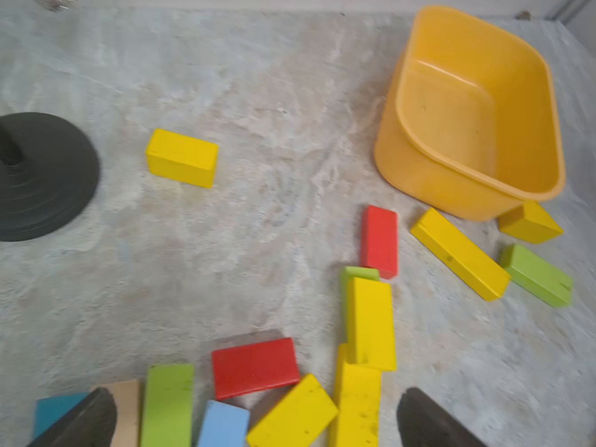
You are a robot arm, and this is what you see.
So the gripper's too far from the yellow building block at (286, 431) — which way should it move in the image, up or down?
Down
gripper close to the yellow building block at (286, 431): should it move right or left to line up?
Right
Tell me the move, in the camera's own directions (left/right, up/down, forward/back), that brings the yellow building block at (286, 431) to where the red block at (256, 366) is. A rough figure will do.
Left 18 mm, up 32 mm, forward 13 mm
